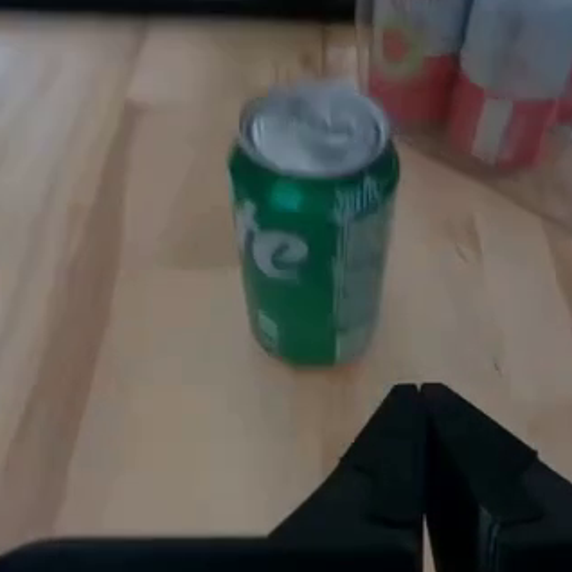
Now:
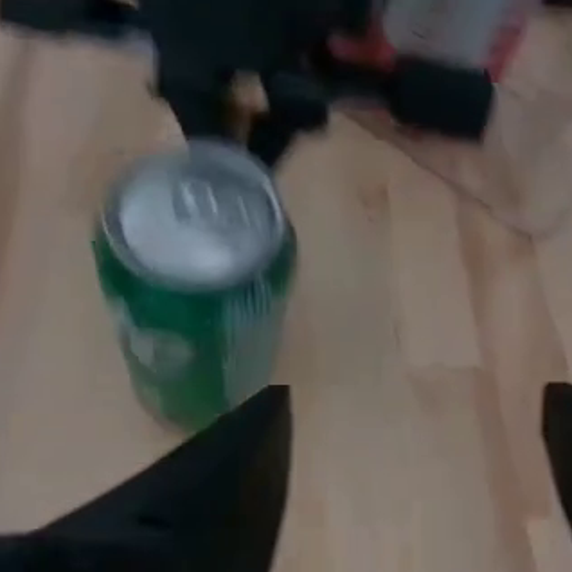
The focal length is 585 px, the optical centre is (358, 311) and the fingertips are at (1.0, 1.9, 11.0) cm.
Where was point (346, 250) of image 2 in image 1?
[438, 286]
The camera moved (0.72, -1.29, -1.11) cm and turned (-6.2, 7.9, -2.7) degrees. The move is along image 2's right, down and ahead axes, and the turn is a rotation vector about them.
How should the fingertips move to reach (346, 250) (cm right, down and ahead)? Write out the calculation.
Match in image 1: (438, 286)
Lens distortion: small
Corrected for the turn = (438, 286) rotated by (6.2, -7.9, 2.7) degrees = (360, 224)
Shift in y = 224 - 250 = -26 px
Pixels from centre = 224 - 311 = -87 px
Depth = (focal length * move down - pixels from centre * move ahead) / shift = (585 * (-1.29) - (-87) * (-1.11)) / (-26) = (-754.65 - 96.57) / (-26) = -851.22 / (-26) = 32.7 cm
Right of the camera = (x - centre x) * depth / focal length = (346 - 358) * 32.7 / 585 = -0.7 cm
Down from the camera = (y - centre y) * depth / focal length = (250 - 311) * 32.7 / 585 = -3.4 cm
Offset = (right, down, depth) - fingertips = (-0.7, -3.4, 32.7) - (1.0, 1.9, 11.0) = (-1.7, -5.3, 21.7) cm
Would closing now pinch that exact spot? no
